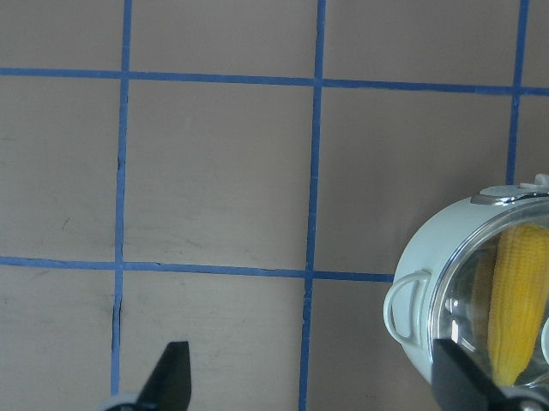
How close are the fingertips to the pot at [430, 256], distance-wise?
[A] 49 mm [B] 275 mm [C] 87 mm [D] 155 mm
-> B
